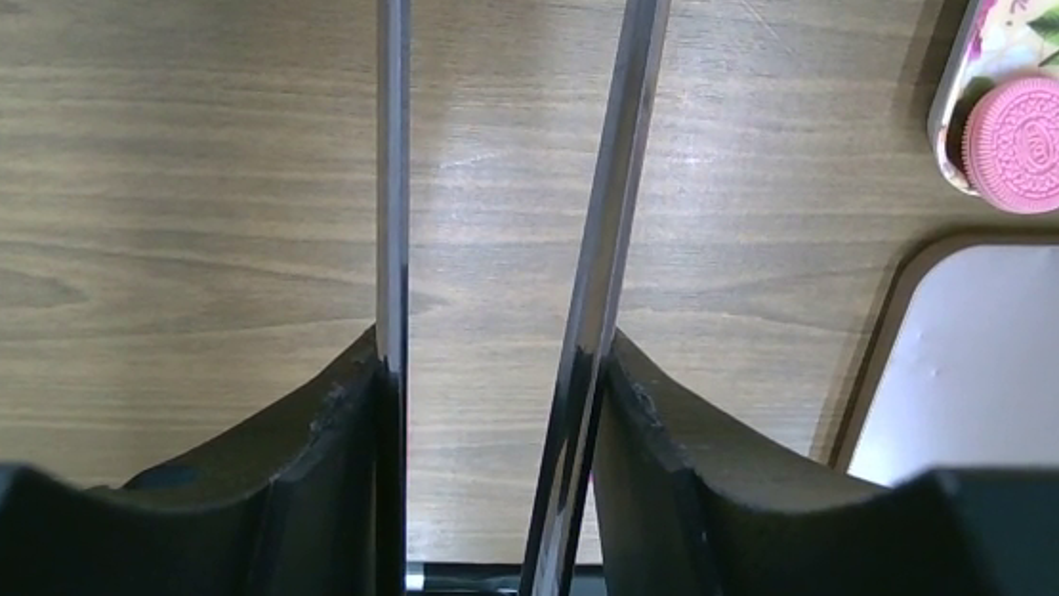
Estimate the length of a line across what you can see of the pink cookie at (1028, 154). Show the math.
Physical size ≈ 4.9 cm
Edges: (1028, 65), (1028, 212)
Size in pixels = 212 − 65 = 147 px
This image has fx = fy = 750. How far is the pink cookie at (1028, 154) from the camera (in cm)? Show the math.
Distance = focal length × physical size ÷ size in pixels = 750 × 4.9 ÷ 147 = 25.0 cm
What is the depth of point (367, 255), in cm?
25.6
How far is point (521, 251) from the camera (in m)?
0.261
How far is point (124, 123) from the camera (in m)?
0.228
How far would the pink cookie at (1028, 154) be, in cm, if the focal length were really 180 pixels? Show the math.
Distance = focal length × physical size ÷ size in pixels = 180 × 4.9 ÷ 147 = 6.0 cm
